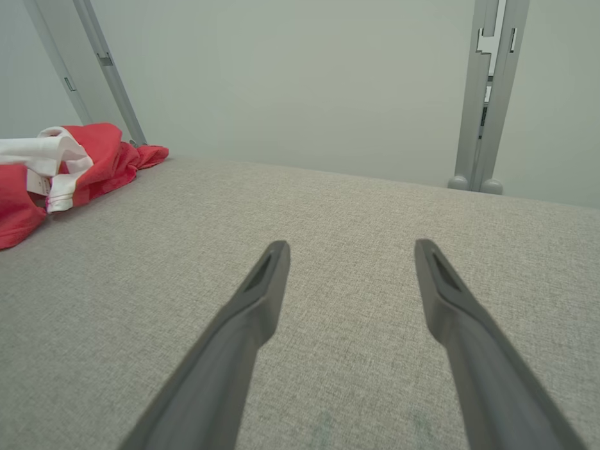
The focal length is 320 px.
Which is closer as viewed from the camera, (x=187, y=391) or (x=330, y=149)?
(x=187, y=391)

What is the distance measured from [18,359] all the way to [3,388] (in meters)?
0.02

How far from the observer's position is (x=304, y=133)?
2.383ft

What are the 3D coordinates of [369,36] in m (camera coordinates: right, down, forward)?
(0.124, -0.337, 0.546)

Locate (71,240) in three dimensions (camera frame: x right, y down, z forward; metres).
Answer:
(-0.225, 0.016, 0.339)

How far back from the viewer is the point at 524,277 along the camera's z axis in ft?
0.66

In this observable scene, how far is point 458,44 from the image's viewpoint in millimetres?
481

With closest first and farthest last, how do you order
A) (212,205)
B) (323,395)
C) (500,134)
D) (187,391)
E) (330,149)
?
(187,391) → (323,395) → (212,205) → (500,134) → (330,149)

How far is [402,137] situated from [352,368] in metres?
0.54

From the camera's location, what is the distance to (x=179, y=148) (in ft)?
3.23

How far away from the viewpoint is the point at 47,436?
0.18 m

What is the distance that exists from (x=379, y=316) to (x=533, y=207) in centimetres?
21.6

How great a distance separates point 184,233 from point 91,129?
280 millimetres

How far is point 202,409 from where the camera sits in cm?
6.0

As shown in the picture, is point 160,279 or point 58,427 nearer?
point 58,427

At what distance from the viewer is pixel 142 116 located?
1.00m

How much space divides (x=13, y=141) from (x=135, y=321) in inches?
11.44

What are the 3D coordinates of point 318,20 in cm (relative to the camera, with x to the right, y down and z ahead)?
(3.4, -38.0, 57.8)

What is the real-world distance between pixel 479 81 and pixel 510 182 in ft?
0.64

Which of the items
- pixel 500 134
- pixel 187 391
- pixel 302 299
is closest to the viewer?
pixel 187 391

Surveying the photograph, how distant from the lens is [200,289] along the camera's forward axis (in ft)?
0.80

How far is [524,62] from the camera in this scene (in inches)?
17.44

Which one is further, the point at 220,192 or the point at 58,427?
the point at 220,192
